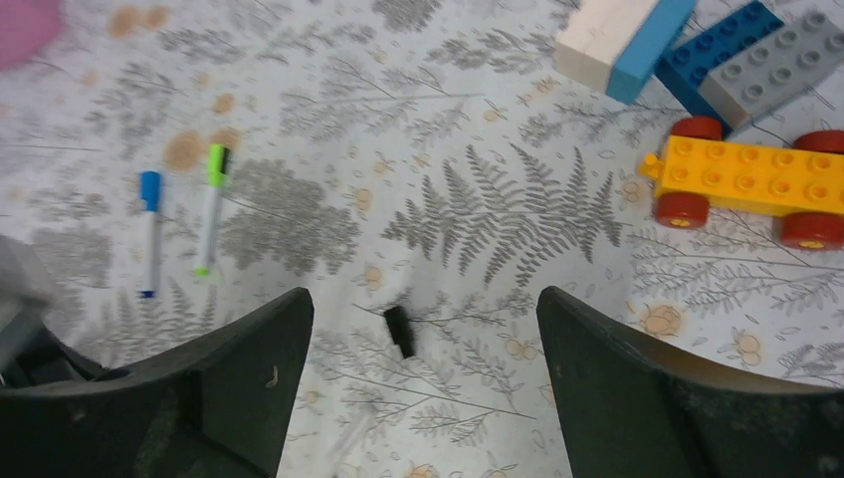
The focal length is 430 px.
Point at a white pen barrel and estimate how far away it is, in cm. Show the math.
Pixel: (212, 191)
Edges: (201, 273), (214, 187)
Apparent span = √((214 - 201)² + (273 - 187)²) = 87 px
True span ≈ 7.0 cm
Depth = focal length · true span / apparent span = 430 · 7.0 / 87 = 34.6 cm
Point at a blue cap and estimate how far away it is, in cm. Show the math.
Pixel: (150, 178)
Edges: (150, 171), (150, 210)
Apparent span = 210 - 171 = 39 px
True span ≈ 3.3 cm
Depth = focal length · true span / apparent span = 430 · 3.3 / 39 = 36.4 cm
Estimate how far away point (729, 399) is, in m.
0.055
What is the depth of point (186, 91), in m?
0.387
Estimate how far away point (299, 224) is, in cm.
32.6
